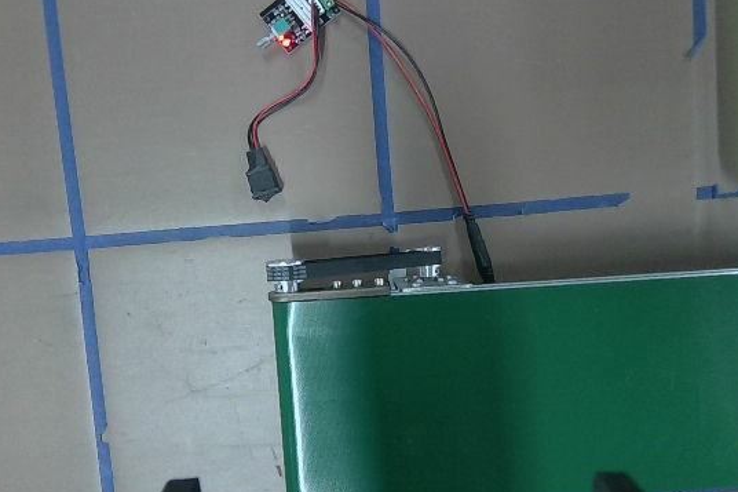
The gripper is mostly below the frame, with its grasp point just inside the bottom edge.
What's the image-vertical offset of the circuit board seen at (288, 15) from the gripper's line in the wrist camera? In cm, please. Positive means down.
-20.1
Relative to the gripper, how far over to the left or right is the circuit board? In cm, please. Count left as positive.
5.5
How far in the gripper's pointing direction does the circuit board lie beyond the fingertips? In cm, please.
33.6
